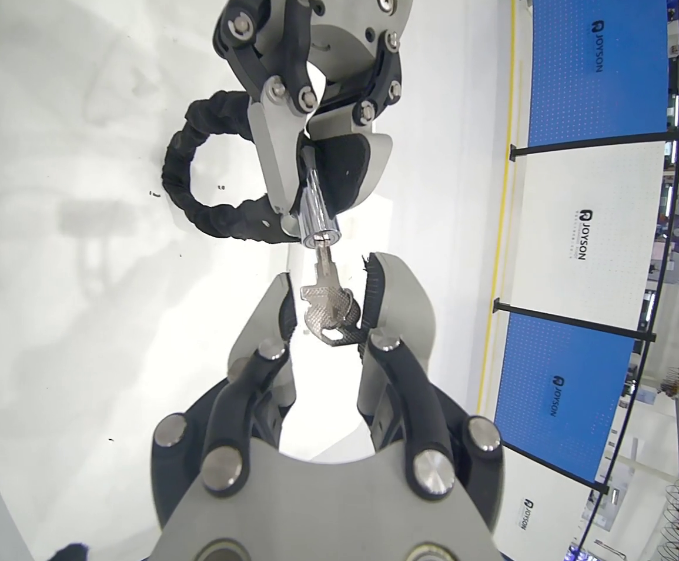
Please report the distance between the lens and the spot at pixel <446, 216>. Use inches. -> The depth is 77.2 inches.
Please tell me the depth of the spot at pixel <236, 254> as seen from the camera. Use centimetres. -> It's 40.9 centimetres away.
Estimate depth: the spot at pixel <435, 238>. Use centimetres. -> Estimated at 190.3 centimetres.
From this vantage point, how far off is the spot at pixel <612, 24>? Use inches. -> Looks like 76.1 inches.
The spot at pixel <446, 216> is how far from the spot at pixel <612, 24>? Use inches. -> 86.4 inches
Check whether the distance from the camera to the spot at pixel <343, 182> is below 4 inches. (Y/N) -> N.
